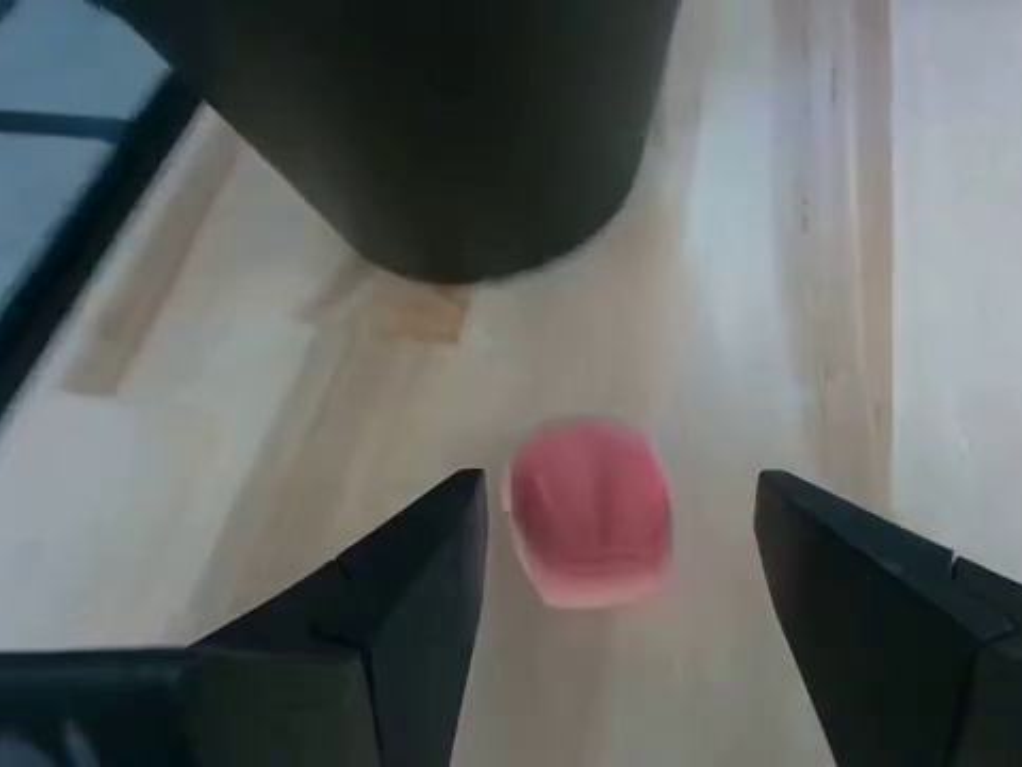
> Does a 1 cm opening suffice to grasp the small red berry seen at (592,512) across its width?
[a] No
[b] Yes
a
